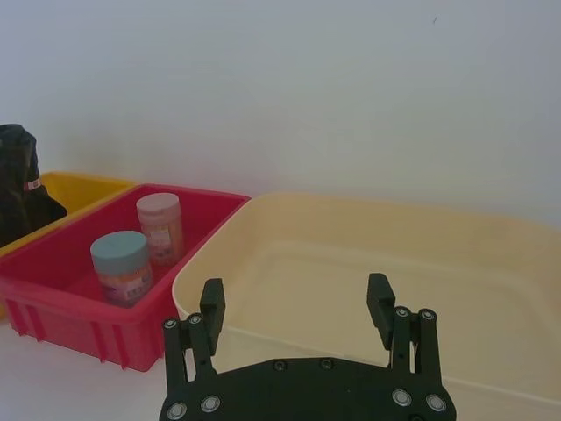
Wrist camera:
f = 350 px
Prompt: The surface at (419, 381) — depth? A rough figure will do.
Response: Approx. 11 cm.

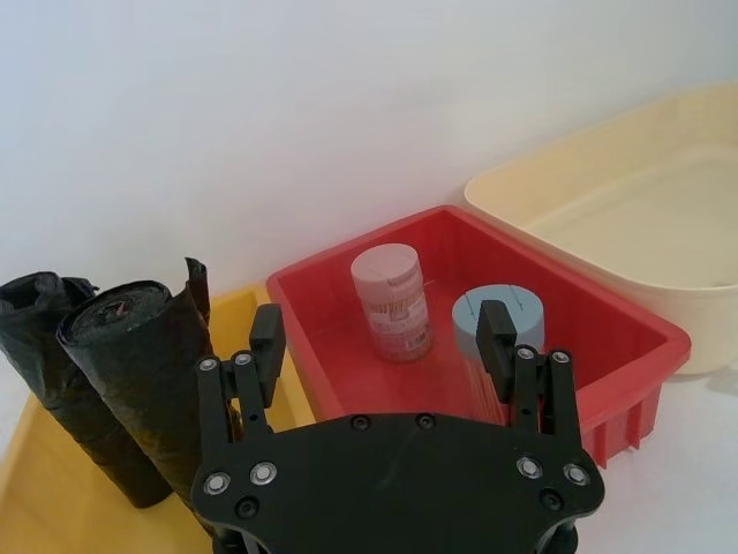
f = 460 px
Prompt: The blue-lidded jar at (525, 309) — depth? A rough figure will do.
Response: Approx. 26 cm.

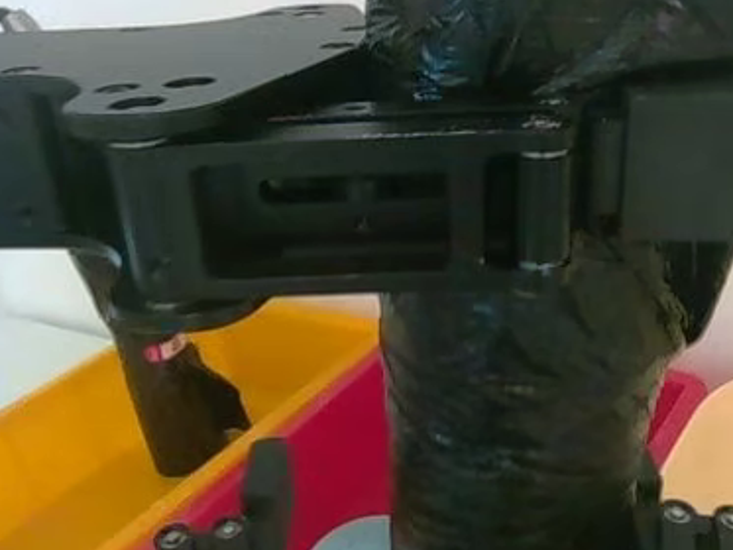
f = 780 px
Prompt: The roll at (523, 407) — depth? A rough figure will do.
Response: Approx. 11 cm.

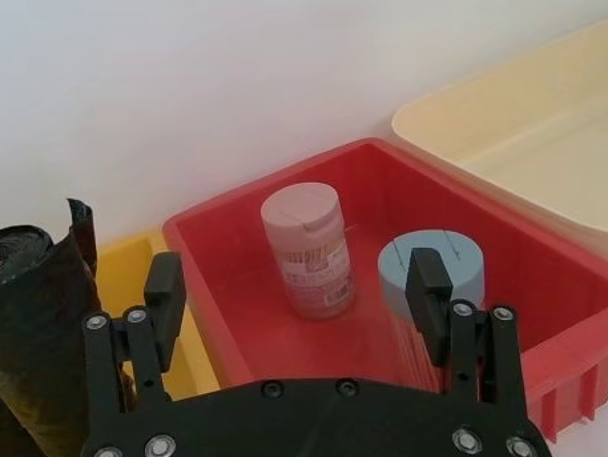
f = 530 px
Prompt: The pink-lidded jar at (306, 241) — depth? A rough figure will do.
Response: Approx. 33 cm.

